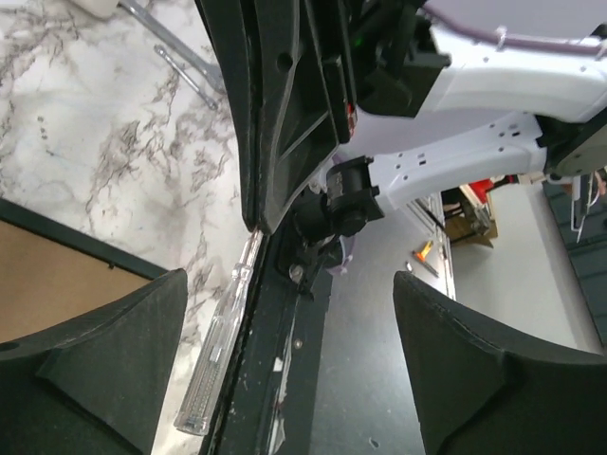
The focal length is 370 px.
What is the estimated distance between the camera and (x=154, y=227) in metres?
0.396

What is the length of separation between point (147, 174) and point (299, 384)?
31.0 centimetres

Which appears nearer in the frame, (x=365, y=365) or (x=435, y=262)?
(x=365, y=365)

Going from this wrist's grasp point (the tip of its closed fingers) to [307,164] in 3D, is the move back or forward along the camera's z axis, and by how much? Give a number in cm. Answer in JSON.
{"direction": "forward", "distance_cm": 6.7}

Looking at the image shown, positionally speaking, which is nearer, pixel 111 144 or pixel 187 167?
pixel 111 144

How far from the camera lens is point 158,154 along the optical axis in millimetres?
434

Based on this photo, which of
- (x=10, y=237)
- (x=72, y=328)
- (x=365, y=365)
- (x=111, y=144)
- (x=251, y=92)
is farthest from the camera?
(x=365, y=365)

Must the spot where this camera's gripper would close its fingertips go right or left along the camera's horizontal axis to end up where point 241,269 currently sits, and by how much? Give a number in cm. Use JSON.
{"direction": "left", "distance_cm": 2.3}

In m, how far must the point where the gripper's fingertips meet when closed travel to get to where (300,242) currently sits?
0.402

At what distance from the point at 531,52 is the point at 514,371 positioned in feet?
1.129

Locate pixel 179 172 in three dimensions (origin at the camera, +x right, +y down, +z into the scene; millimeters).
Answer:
(-153, -72, 448)

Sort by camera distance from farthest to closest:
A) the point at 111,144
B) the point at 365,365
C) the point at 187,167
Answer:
1. the point at 365,365
2. the point at 187,167
3. the point at 111,144

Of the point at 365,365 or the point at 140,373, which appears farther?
the point at 365,365

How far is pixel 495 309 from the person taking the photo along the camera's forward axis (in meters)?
2.371

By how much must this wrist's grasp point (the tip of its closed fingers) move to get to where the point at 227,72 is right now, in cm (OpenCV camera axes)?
(-3.3, -9.8, 3.5)

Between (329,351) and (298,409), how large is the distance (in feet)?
0.336

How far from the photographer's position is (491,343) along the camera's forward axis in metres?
0.076

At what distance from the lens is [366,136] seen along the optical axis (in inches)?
30.92

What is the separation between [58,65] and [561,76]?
0.481 metres

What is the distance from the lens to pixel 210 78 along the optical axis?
0.545 meters

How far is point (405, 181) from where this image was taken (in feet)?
1.486

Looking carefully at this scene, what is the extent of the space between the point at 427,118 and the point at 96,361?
740 mm

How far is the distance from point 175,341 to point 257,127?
10.6 cm

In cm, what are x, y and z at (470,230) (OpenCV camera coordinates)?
(100.0, -0.7, 225.6)

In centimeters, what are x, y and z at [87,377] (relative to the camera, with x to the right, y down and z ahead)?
(-4.8, 3.2, 8.1)

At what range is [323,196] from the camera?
0.540 meters

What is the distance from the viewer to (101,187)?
0.369 meters
